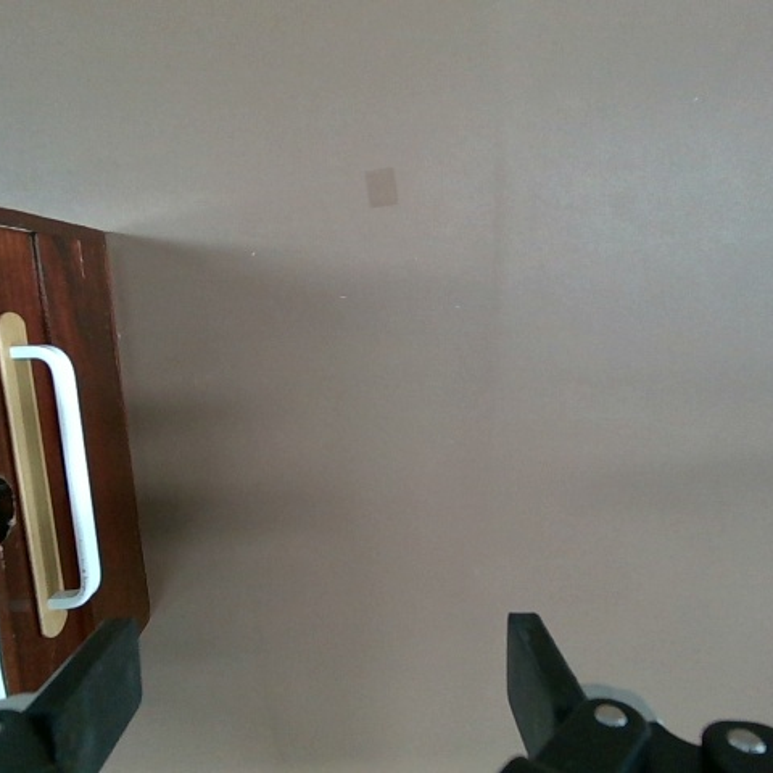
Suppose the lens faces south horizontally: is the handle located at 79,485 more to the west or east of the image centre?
East
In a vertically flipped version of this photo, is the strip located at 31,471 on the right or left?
Left
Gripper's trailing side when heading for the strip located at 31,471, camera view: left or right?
Right
